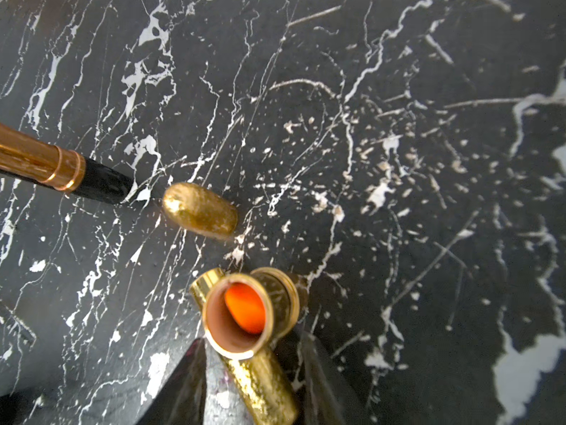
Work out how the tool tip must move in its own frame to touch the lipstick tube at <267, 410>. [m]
right 0.003 meters, then down 0.003 meters, then back 0.018 meters
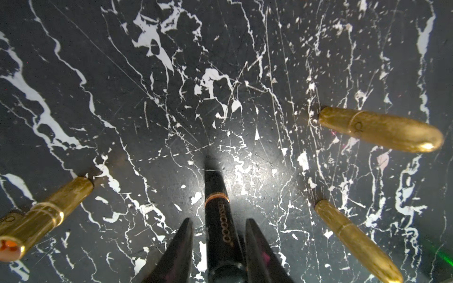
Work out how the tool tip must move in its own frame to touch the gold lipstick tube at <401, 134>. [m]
right 0.099 meters, then up 0.051 meters, then forward 0.016 meters
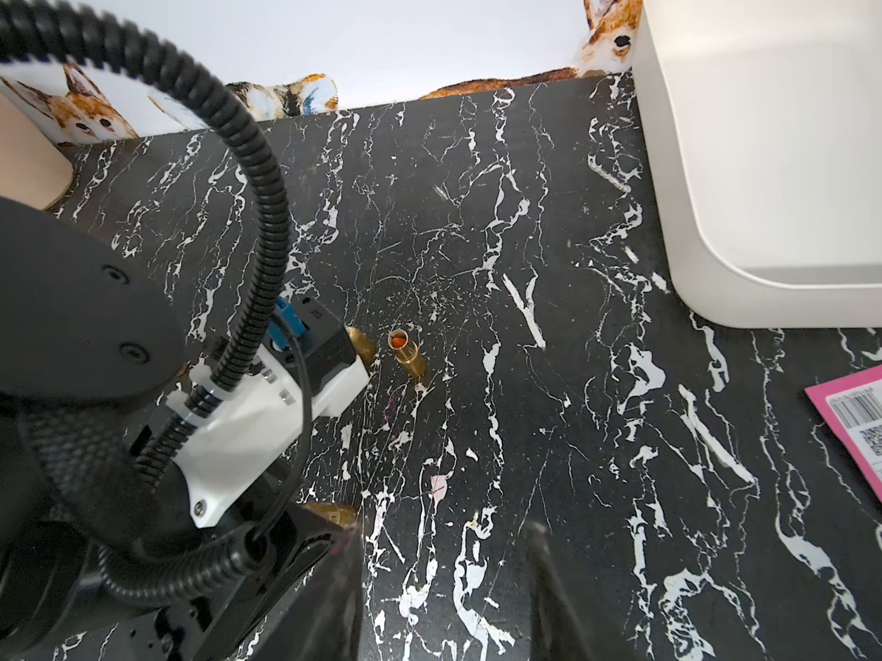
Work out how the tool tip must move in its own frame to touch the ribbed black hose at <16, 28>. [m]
left 0.074 meters, then up 0.103 meters, then forward 0.015 meters
